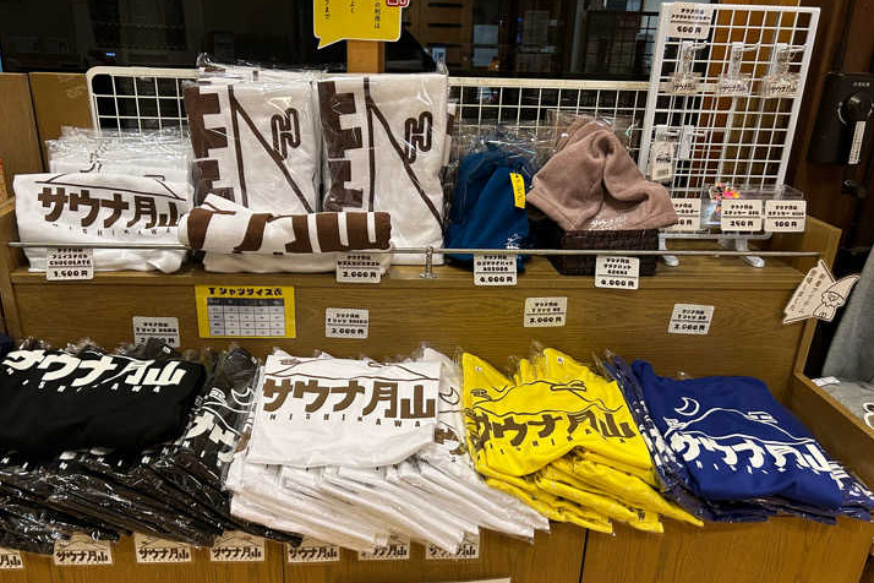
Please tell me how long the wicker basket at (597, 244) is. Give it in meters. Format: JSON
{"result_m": 0.2}
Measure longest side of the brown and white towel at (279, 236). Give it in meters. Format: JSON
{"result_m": 0.4}
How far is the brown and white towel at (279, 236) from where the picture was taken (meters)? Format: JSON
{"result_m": 1.5}
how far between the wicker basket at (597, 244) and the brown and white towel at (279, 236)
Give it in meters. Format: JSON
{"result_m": 0.6}
